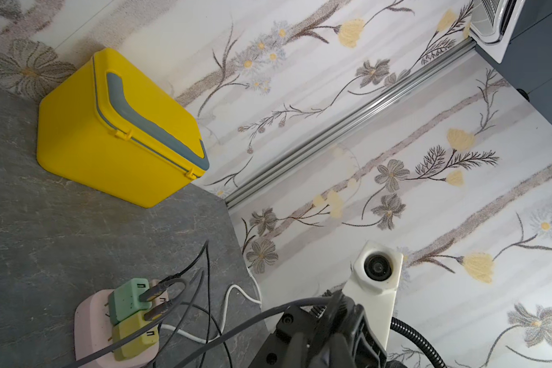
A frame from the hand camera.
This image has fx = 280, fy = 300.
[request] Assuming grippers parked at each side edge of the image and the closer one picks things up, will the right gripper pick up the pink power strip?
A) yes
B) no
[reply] B)
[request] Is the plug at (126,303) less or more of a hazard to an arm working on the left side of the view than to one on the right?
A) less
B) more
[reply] B)
